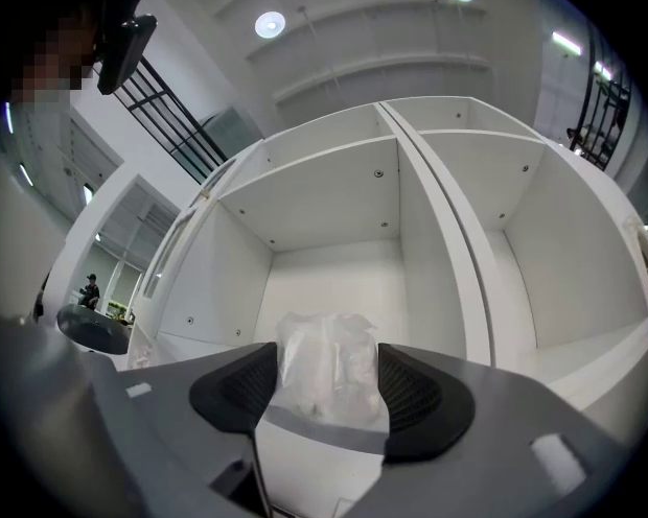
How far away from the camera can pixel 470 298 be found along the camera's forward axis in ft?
0.236

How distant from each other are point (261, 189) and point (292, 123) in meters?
3.642

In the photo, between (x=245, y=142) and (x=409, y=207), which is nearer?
(x=409, y=207)

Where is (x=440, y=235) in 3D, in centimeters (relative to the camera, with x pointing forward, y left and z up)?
(10.4, -8.9, 1.8)

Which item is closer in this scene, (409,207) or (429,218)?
(429,218)

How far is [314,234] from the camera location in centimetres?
40.8

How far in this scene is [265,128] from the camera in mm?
2732

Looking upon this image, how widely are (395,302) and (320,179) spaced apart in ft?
0.931

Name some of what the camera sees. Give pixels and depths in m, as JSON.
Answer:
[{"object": "pack", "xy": [328, 396], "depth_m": 0.078}]

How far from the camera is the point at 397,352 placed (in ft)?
0.238

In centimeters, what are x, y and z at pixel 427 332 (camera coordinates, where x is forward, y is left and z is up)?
(14.8, -11.6, -8.2)

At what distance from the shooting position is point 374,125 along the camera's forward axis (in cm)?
39.2

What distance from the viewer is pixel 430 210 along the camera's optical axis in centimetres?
12.1

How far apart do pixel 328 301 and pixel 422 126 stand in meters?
0.573

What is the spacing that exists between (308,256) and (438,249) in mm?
367

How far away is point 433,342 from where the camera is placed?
0.133 meters

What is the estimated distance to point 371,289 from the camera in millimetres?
339

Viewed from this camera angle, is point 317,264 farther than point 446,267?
Yes
